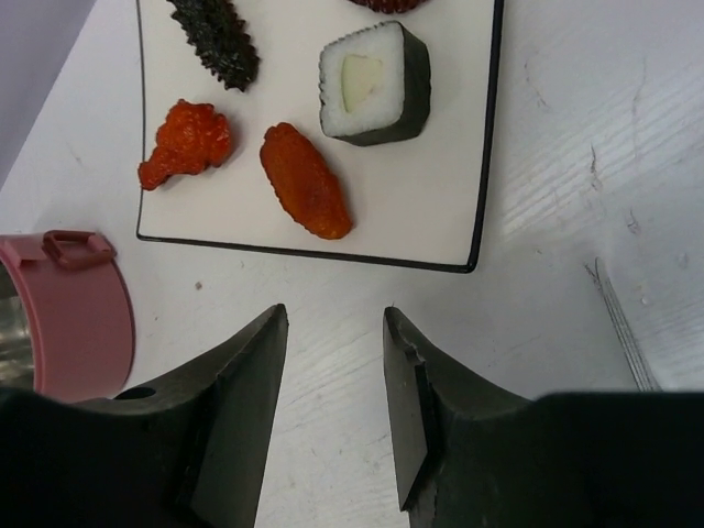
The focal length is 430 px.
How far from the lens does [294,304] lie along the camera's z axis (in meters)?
0.245

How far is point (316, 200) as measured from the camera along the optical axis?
19.8 cm

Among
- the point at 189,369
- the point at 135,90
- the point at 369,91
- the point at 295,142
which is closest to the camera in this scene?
the point at 189,369

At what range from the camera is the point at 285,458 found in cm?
26.2

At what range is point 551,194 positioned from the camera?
171 mm

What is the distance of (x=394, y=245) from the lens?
0.651ft

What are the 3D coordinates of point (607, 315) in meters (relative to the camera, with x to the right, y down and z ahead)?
(0.099, 0.017, 0.165)

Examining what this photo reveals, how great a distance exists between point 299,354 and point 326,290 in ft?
0.142

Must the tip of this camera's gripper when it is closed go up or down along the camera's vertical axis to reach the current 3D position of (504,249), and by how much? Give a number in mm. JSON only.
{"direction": "up", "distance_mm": 26}

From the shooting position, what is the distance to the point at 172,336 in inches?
12.03

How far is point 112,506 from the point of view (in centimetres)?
5.0

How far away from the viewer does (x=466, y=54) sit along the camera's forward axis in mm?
172

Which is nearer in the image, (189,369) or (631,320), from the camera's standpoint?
(189,369)

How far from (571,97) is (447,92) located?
0.155 ft

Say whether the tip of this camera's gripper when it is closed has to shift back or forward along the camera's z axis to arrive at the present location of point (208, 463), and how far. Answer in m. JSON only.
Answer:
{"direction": "back", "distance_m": 0.079}

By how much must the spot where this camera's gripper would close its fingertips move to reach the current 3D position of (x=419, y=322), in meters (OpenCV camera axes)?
(0.038, 0.008, 0.057)

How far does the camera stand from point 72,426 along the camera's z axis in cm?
4.2

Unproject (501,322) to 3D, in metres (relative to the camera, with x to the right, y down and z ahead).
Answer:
(0.065, 0.023, 0.187)

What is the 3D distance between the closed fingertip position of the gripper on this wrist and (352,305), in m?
0.076

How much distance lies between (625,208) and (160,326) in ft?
0.958

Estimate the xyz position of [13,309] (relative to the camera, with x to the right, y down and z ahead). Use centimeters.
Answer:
(-27.6, 3.2, 34.7)

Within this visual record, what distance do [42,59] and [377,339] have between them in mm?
349

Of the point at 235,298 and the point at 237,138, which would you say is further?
the point at 235,298

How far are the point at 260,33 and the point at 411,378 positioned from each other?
0.697 ft

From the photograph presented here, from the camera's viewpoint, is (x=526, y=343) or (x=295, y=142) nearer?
(x=526, y=343)

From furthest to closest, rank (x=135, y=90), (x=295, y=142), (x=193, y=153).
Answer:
(x=135, y=90) > (x=193, y=153) > (x=295, y=142)

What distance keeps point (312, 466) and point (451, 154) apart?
0.190 meters
